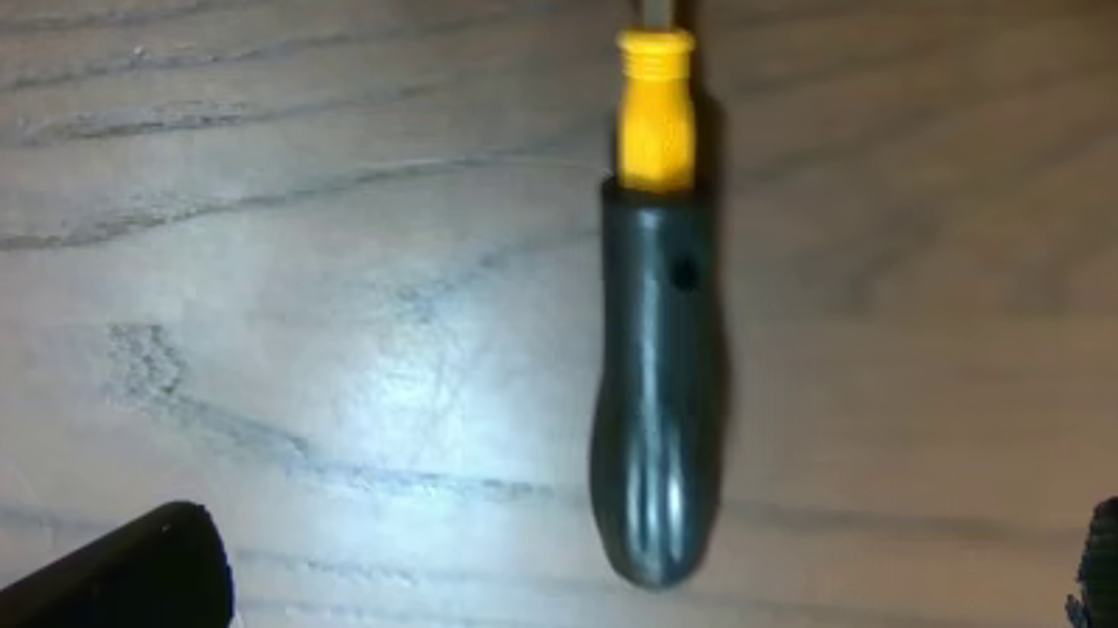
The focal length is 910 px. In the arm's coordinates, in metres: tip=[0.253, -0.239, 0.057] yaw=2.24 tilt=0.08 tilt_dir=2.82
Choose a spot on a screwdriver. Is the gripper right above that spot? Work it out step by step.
Screwdriver: pixel (659, 405)
Going straight down, the gripper lands at: (613, 336)
Gap right in the picture ≈ 0.007 m
Gap up in the picture ≈ -0.012 m
Picture right, in the arm's axes = (cos(yaw), sin(yaw)) = (cos(2.24), sin(2.24)) = (-0.620, 0.784)
Picture up, in the arm's axes = (-sin(yaw), cos(yaw)) = (-0.784, -0.620)
Move = gap right * picture right + gap up * picture up = 0.007 * (-0.620, 0.784) + (-0.012) * (-0.784, -0.620) = (0.005, 0.013) m
Goal = tip + move = (0.253, -0.239) + (0.005, 0.013) = (0.258, -0.226) m
Length of the move = sqrt(0.005^2 + 0.013^2) = 0.014 m
Lined up (within 0.02 m)? 0.014 < 0.02, so yes
